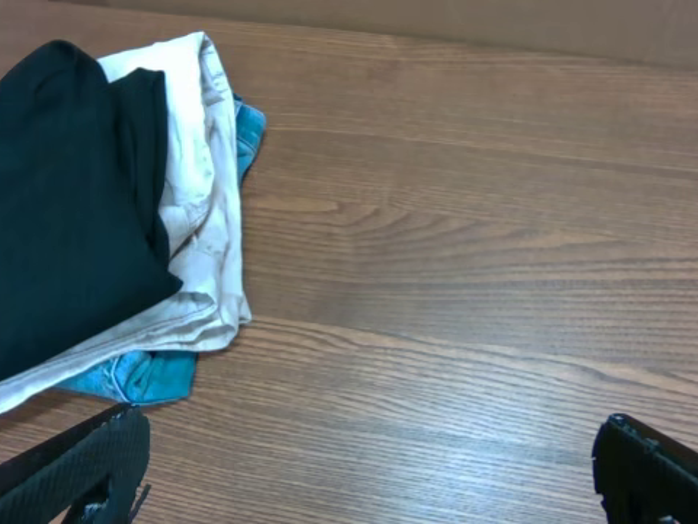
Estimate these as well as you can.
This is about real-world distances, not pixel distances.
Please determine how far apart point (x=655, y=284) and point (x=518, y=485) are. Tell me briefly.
Approximately 21.4 centimeters.
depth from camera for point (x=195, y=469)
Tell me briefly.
Its depth is about 34.1 centimeters.
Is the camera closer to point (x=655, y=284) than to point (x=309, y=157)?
Yes.
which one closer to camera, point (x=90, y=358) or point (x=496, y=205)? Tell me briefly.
Point (x=90, y=358) is closest.
